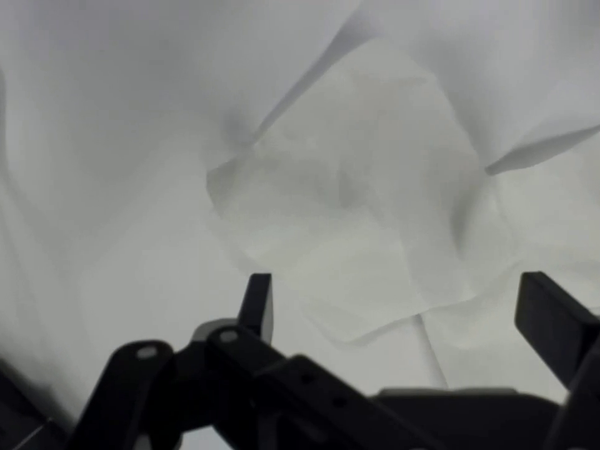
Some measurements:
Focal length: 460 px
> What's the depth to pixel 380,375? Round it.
25 cm
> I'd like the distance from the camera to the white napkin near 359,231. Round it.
23 cm
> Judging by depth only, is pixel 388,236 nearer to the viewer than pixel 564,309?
No
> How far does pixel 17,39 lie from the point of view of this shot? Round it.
25 cm
